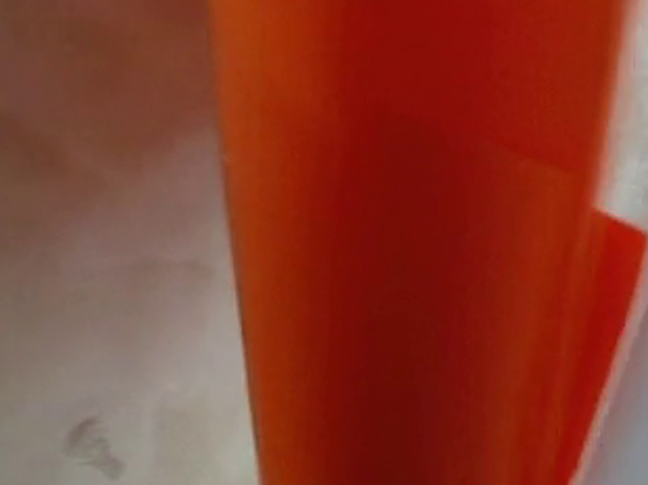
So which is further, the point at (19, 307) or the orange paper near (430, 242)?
The point at (19, 307).

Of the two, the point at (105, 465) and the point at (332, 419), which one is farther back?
The point at (105, 465).

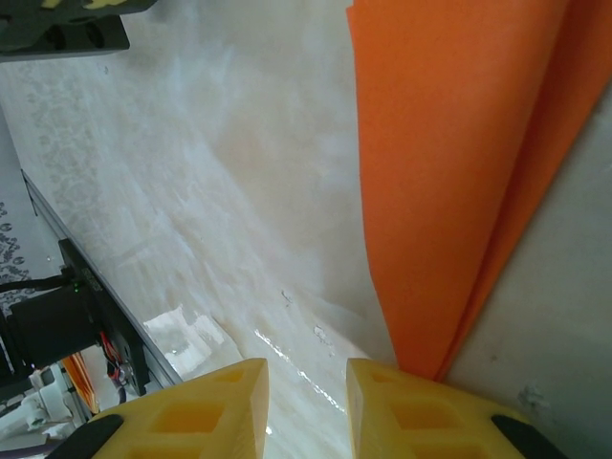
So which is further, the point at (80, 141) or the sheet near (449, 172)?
The point at (80, 141).

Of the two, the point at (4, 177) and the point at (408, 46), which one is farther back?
The point at (4, 177).

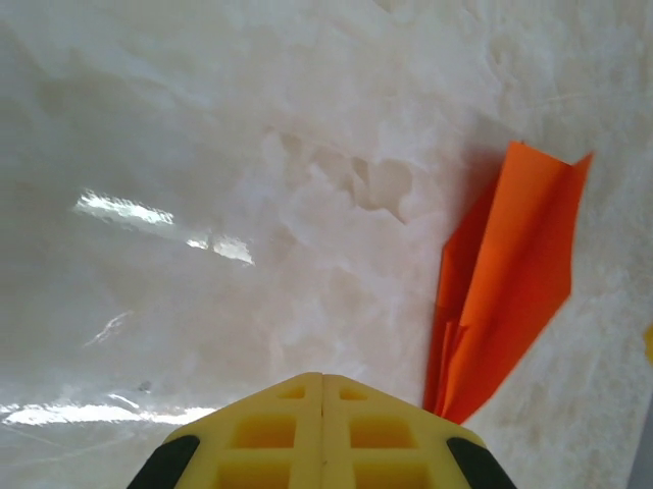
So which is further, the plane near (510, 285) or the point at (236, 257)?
The plane near (510, 285).

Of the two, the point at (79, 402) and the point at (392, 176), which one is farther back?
The point at (392, 176).

